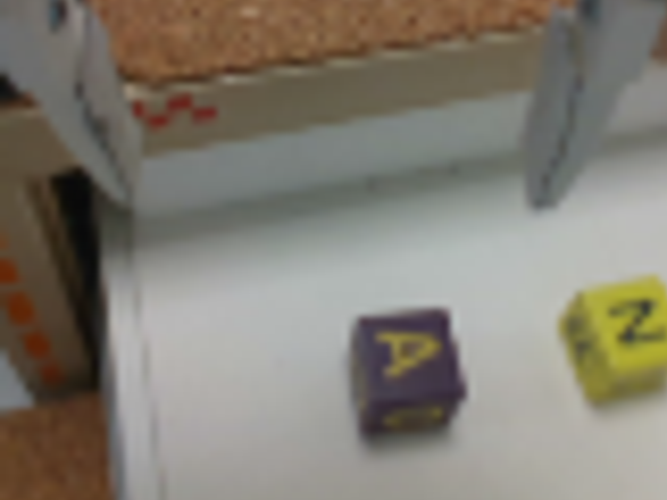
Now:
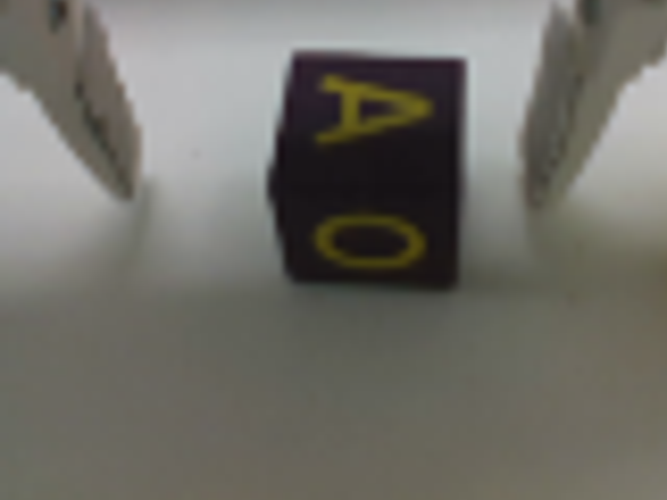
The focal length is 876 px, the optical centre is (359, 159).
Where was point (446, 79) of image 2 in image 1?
[440, 326]
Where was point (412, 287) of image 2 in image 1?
[423, 428]
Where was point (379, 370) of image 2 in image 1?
[417, 480]
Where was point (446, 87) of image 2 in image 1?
[441, 330]
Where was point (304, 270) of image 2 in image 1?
[368, 431]
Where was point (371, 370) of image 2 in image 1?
[413, 481]
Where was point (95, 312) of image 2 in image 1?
[252, 474]
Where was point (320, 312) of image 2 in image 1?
[378, 452]
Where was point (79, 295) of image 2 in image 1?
[239, 466]
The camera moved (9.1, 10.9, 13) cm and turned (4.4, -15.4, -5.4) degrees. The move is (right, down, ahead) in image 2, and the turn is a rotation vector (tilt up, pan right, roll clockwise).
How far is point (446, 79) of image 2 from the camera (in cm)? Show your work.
Same point in image 1: (440, 326)
Lens distortion: small
With the camera's turn undone = (440, 326) rotated by (-4.4, 15.4, 5.4) degrees = (672, 429)
Parallax in y = 429 - 79 = 350 px
Pixels from centre = 429 - 159 = 270 px
Depth = (focal length × move down - pixels from centre × move ahead) / parallax = (876 × 10.9 - 270 × 13) / 350 = (9548.4 - 3510) / 350 = 6038.4 / 350 = 17.3 cm
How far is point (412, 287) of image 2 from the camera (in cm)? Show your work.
Same point in image 1: (423, 428)
Lens distortion: small
With the camera's turn undone = (423, 428) rotated by (-4.4, 15.4, 5.4) degrees = (644, 538)
Parallax in y = 538 - 287 = 251 px
Pixels from centre = 538 - 159 = 379 px
Depth = (focal length × move down - pixels from centre × move ahead) / parallax = (876 × 10.9 - 379 × 13) / 251 = (9548.4 - 4927) / 251 = 4621.4 / 251 = 18.4 cm
